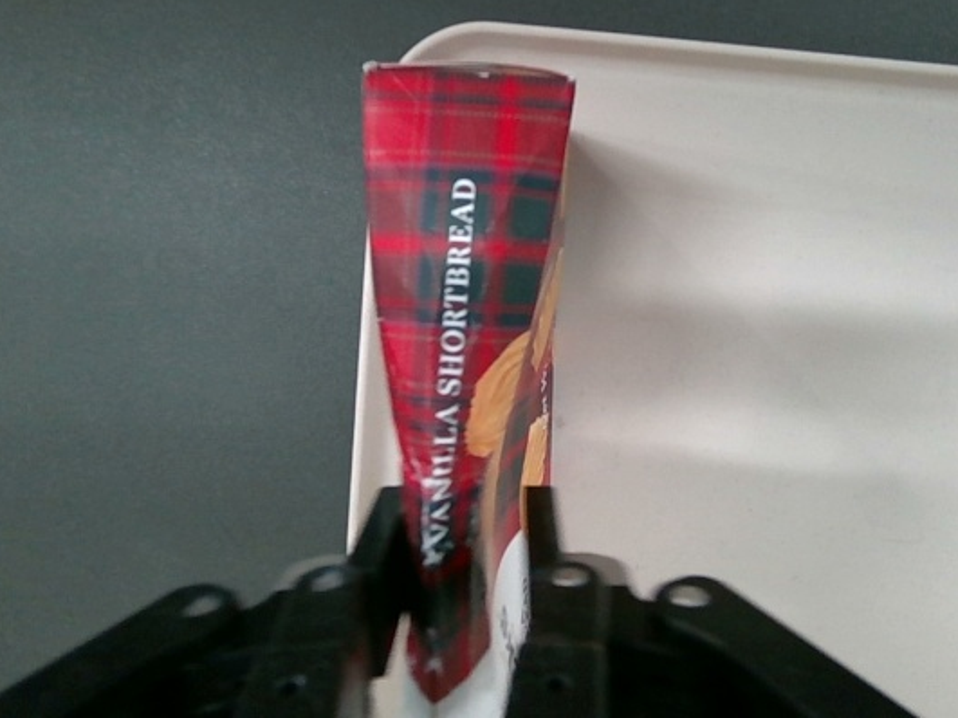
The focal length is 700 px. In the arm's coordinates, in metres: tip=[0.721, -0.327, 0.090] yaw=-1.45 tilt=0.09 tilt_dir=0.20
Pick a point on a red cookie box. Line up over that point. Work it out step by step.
Red cookie box: pixel (469, 340)
Going straight down, the gripper lands at: (460, 518)
Gap right in the picture ≈ 0.005 m
Gap up in the picture ≈ 0.047 m
Picture right, in the arm's axes = (cos(yaw), sin(yaw)) = (cos(-1.45), sin(-1.45)) = (0.121, -0.993)
Picture up, in the arm's axes = (-sin(yaw), cos(yaw)) = (0.993, 0.121)
Move = gap right × picture right + gap up × picture up = 0.005 × (0.121, -0.993) + 0.047 × (0.993, 0.121) = (0.047, 0.001) m
New position = tip + move = (0.721, -0.327) + (0.047, 0.001) = (0.768, -0.326) m
Length of the move = √(0.047² + 0.001²) = 0.047 m
Lined up to begin with (within 0.02 m)? 0.047 ≥ 0.02, so no
